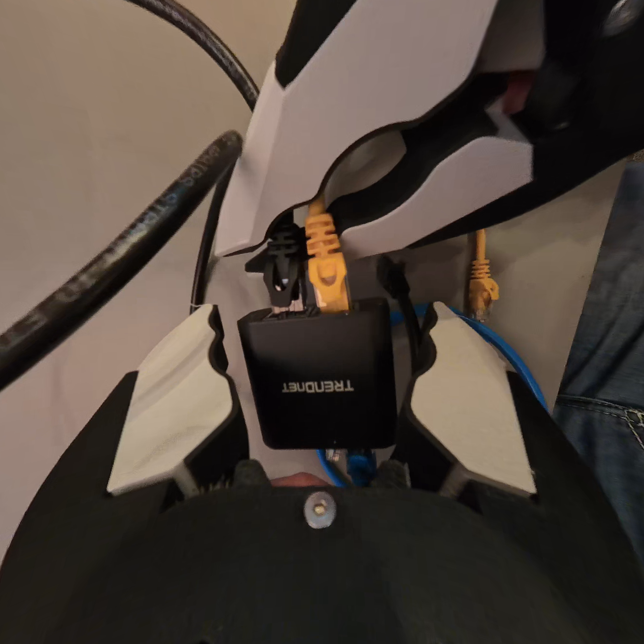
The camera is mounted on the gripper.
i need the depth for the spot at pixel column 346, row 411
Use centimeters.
Estimated at 9.5 cm.

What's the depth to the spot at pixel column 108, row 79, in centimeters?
Around 15.4 cm.

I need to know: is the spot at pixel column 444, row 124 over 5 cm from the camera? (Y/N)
Y

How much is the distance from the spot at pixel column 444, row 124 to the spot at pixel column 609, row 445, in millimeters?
Approximately 313 mm.

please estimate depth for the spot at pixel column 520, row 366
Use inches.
It's roughly 7.1 in from the lens.

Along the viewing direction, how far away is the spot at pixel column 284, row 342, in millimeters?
Close to 91 mm.

